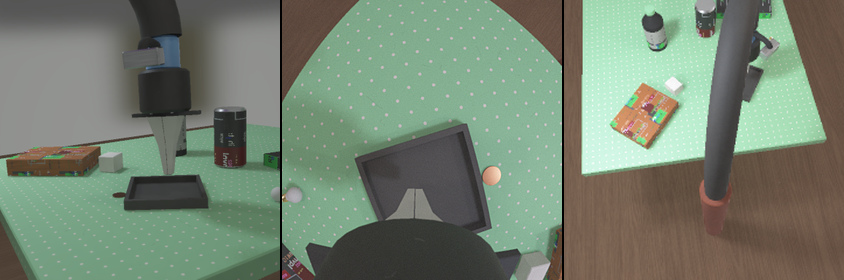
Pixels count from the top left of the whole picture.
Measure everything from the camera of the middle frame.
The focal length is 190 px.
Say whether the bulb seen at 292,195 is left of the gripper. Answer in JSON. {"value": true}
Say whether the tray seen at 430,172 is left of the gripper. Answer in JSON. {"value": false}
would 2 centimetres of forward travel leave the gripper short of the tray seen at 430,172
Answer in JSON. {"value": true}
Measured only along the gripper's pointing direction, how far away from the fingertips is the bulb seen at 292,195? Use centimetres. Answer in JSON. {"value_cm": 2.5}
